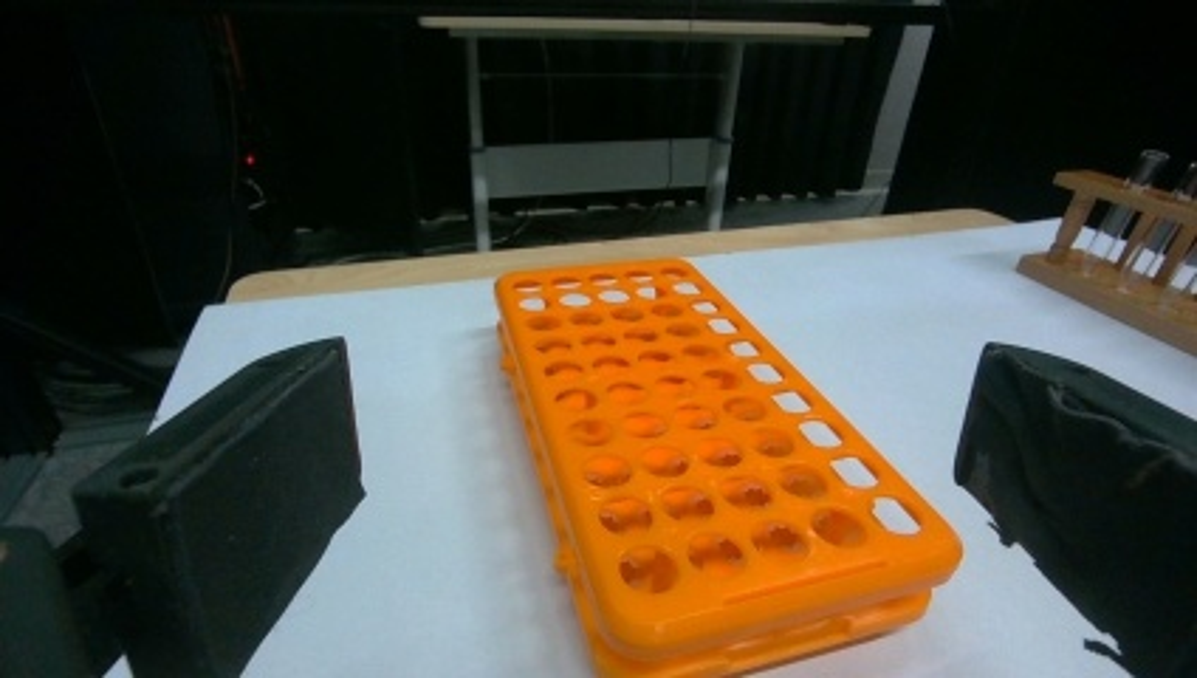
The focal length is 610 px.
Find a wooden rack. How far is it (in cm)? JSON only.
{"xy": [1091, 281], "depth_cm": 47.3}
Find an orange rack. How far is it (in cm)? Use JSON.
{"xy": [755, 546], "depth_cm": 19.5}
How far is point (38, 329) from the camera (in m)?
1.112
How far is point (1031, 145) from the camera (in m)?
1.207
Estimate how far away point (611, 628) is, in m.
0.173
